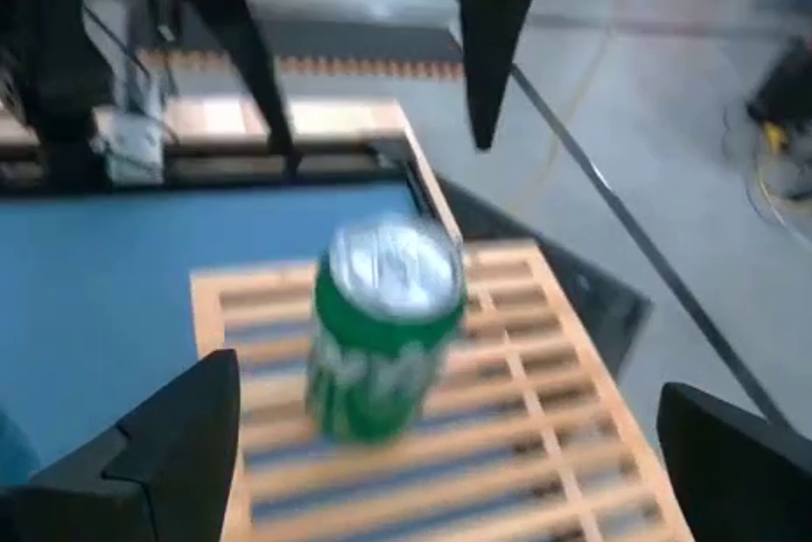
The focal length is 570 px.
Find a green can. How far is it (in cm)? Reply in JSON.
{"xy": [383, 332], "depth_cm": 23.1}
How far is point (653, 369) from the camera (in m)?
1.783
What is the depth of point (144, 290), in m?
0.547
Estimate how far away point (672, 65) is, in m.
3.320
